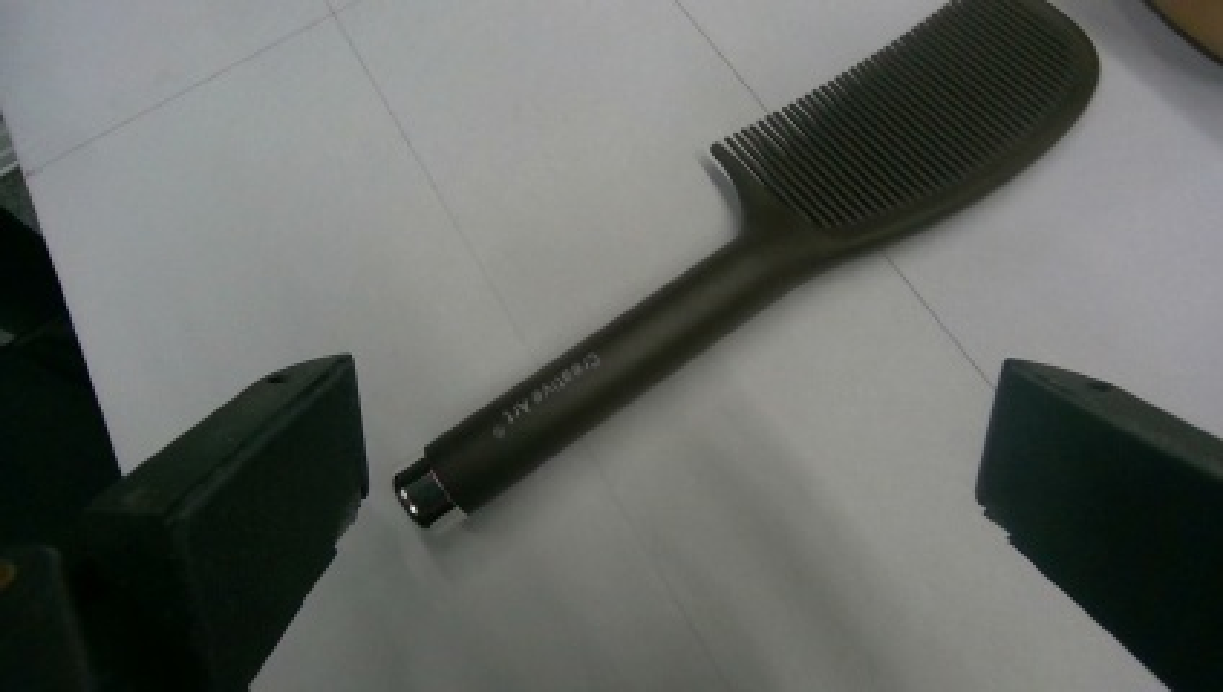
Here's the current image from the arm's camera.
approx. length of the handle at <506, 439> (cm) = 10.8
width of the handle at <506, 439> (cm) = 1.7
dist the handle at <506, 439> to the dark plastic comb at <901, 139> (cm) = 12.8
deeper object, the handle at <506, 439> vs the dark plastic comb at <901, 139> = dark plastic comb
